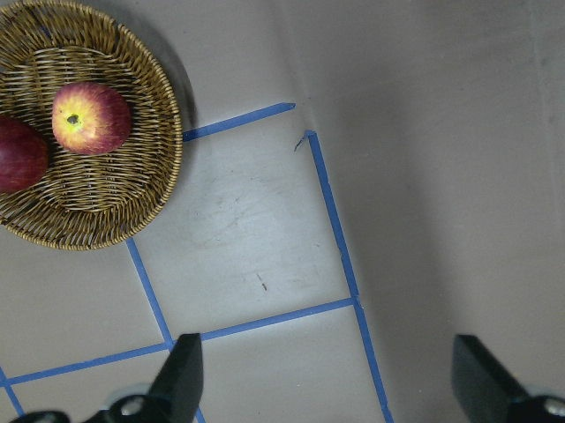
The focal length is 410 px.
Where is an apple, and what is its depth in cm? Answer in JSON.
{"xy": [91, 118], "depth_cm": 37.8}
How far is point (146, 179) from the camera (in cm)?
45.0
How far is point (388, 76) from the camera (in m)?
0.420
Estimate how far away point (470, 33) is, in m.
0.408
